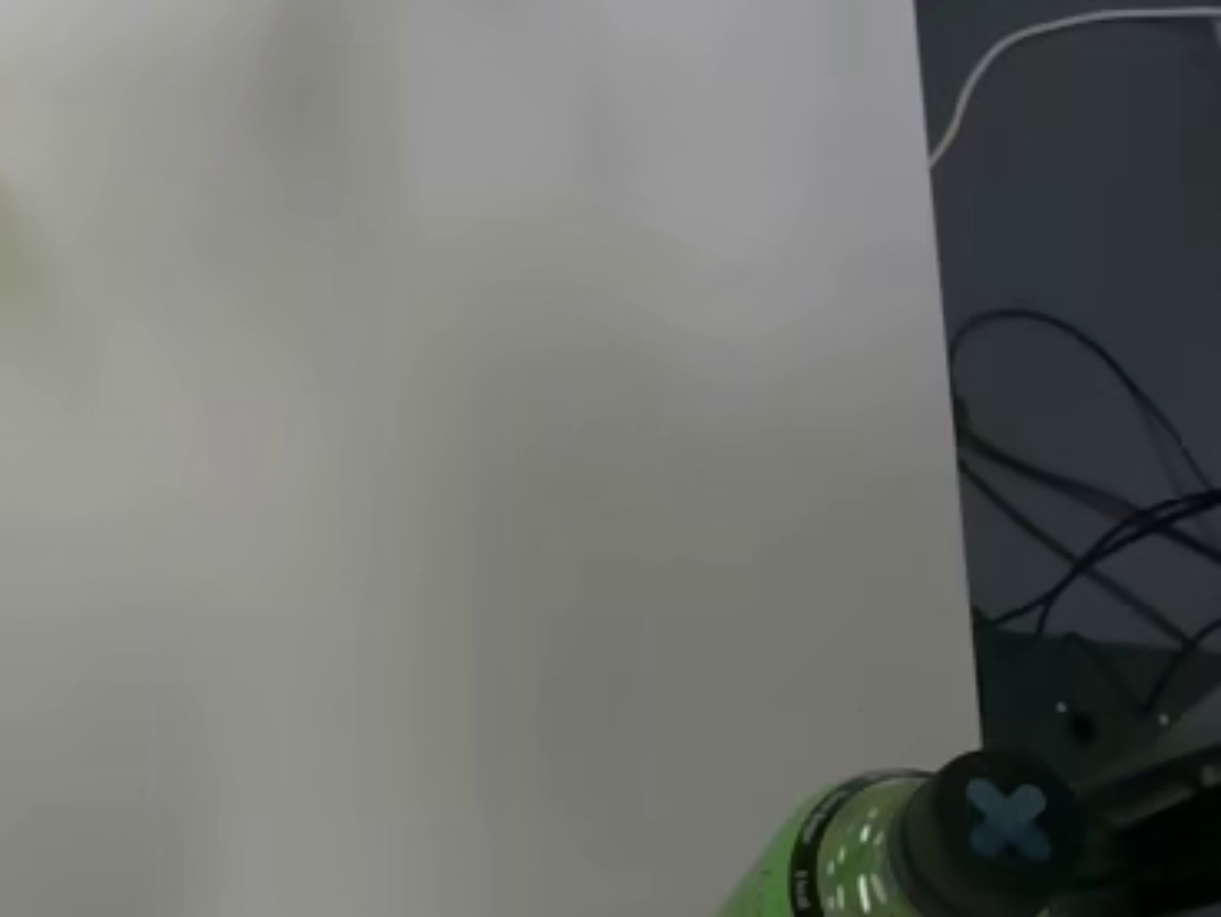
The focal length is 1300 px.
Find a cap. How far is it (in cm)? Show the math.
Location: (981, 845)
Edge pixels: (919, 910), (1053, 776)
Span in pixels = sqrt((1053 - 919)**2 + (910 - 776)**2) = 190 px
Actual span ~ 3.5 cm
Distance from the camera = focal length * actual span / span in pixels = 1300 * 3.5 / 190 = 23.9 cm
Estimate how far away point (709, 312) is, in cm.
57.2
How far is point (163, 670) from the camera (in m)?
0.471
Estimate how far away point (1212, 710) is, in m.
0.707
